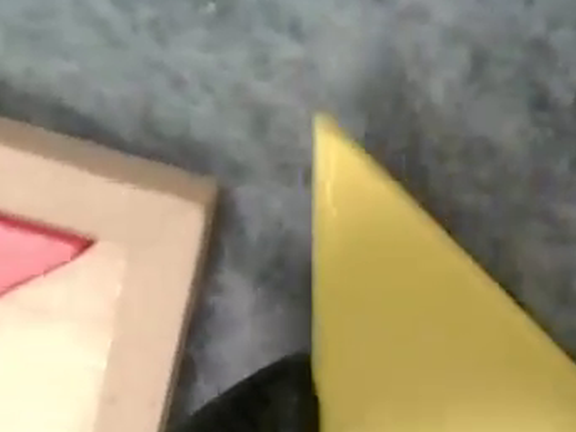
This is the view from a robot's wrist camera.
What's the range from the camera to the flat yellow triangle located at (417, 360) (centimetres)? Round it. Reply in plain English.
From the lens, the flat yellow triangle located at (417, 360) is about 10 centimeters away.
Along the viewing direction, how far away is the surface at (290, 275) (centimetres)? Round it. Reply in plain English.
The distance between the camera and the surface at (290, 275) comes out to 11 centimeters.
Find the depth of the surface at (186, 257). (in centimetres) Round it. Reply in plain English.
The distance from the camera to the surface at (186, 257) is 10 centimeters.
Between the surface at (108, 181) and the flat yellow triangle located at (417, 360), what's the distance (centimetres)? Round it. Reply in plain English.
The 3D distance between the surface at (108, 181) and the flat yellow triangle located at (417, 360) comes to 5 centimeters.
